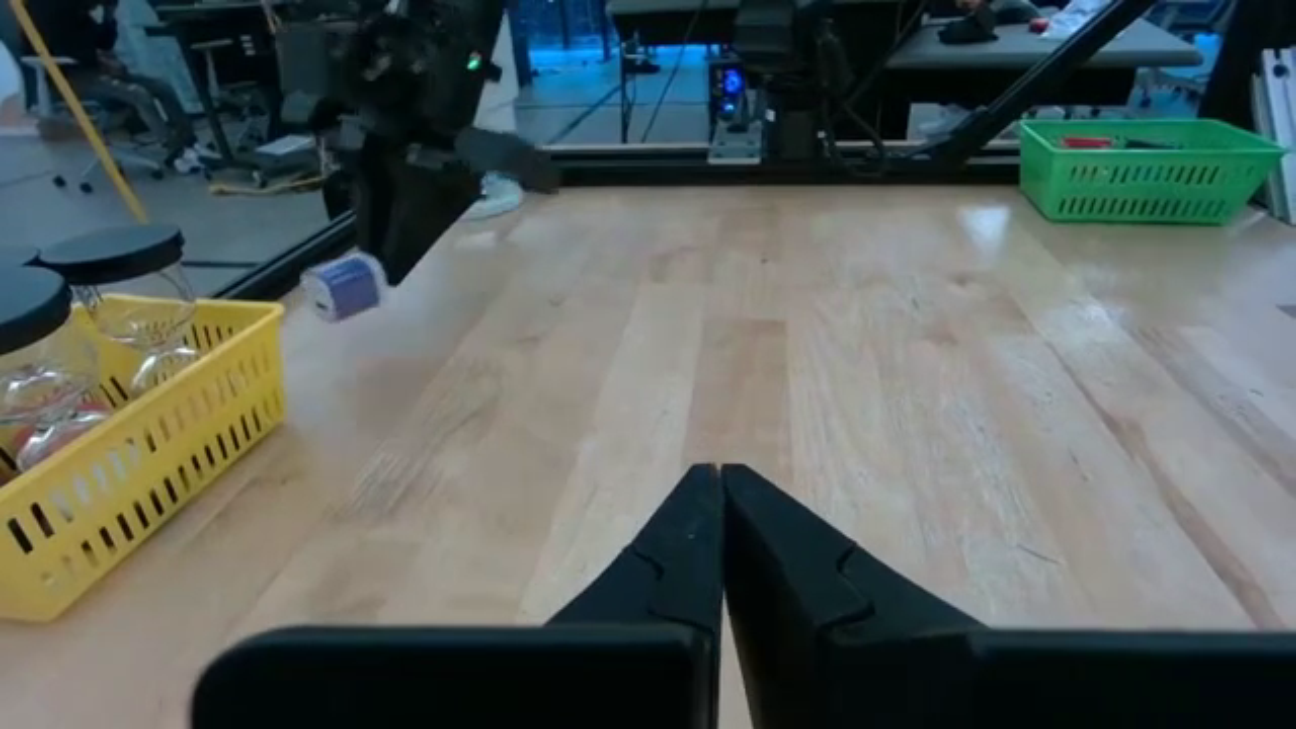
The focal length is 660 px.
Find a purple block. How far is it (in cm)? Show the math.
Location: (347, 284)
Opposite edges: (308, 301), (384, 271)
Size in pixels = √((384 - 308)² + (301 - 271)²) = 82 px
Actual size ≈ 4.6 cm
Depth = focal length × actual size / size in pixels = 660 × 4.6 / 82 = 37.0 cm
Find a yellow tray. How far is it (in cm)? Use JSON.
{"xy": [122, 438], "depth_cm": 23.7}
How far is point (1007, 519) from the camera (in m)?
0.25
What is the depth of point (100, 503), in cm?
23.3
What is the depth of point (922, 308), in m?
0.40
